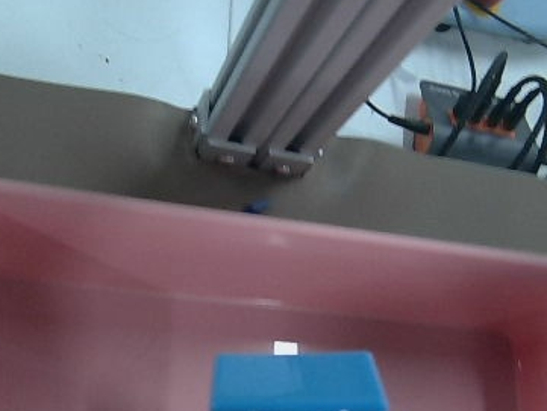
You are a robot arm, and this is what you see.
The 3D distance between the spot at x=228, y=272 and the spot at x=40, y=210 comes to 9.9cm.
The vector from the spot at x=305, y=196 to the spot at x=135, y=108 has a length of 10.8cm.
The z-distance from the camera to the spot at x=338, y=211 is 41.3cm.
Seen from the camera, the spot at x=31, y=282 lies at a depth of 34.2cm.
The estimated depth of the spot at x=40, y=210 from the camera is 26.9cm.
The spot at x=228, y=272 sits 33.4cm from the camera.
The depth at the spot at x=135, y=108 is 39.0cm.
From the viewpoint of this photo, the spot at x=305, y=196 is 40.8cm away.
